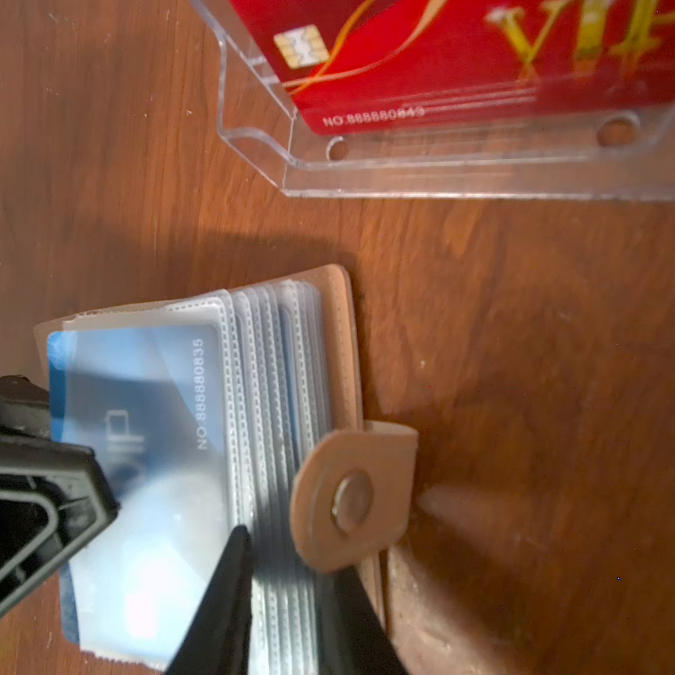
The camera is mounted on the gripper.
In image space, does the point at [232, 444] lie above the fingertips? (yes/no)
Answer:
Yes.
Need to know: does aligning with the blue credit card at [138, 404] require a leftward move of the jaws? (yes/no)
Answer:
Yes
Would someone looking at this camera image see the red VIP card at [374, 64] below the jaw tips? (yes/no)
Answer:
No.
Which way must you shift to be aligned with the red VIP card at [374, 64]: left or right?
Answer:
Easy: right.
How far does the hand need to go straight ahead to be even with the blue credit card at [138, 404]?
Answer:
2.5 centimeters.
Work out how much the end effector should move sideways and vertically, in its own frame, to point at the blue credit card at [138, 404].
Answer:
Shift 4.3 centimeters to the left and 2.2 centimeters up.
